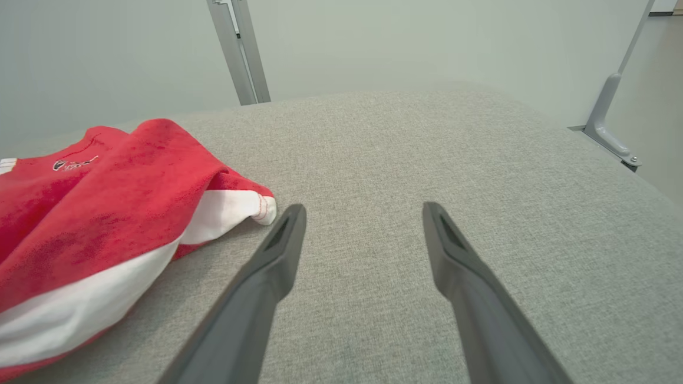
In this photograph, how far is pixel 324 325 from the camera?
0.164 meters

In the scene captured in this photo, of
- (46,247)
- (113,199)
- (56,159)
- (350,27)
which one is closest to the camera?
(46,247)

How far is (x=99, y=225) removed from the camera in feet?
0.484

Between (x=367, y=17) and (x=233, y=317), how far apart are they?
2.316 feet

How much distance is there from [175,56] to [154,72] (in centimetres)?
6.4

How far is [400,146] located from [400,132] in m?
0.030

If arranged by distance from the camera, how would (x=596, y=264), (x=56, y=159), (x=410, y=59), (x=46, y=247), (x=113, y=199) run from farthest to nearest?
1. (x=410, y=59)
2. (x=56, y=159)
3. (x=596, y=264)
4. (x=113, y=199)
5. (x=46, y=247)

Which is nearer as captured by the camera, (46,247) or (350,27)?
(46,247)

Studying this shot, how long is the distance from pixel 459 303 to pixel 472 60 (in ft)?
2.620

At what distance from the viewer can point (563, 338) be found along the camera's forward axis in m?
0.150

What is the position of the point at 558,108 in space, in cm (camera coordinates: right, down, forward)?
(65.7, -25.2, 83.6)

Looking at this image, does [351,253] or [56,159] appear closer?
[351,253]

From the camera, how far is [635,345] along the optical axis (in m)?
0.144

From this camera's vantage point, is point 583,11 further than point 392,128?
Yes

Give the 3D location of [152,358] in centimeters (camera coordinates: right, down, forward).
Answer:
(-10.2, 9.0, 15.7)

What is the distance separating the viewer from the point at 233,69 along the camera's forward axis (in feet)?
2.180

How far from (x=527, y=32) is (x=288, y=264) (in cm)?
87.2

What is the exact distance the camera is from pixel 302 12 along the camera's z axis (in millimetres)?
611

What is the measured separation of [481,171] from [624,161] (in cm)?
87.9

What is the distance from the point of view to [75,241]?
0.463ft

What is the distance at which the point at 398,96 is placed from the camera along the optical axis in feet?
1.341

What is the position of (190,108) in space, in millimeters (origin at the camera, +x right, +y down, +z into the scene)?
(-363, -201, 698)

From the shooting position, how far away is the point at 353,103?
391 mm
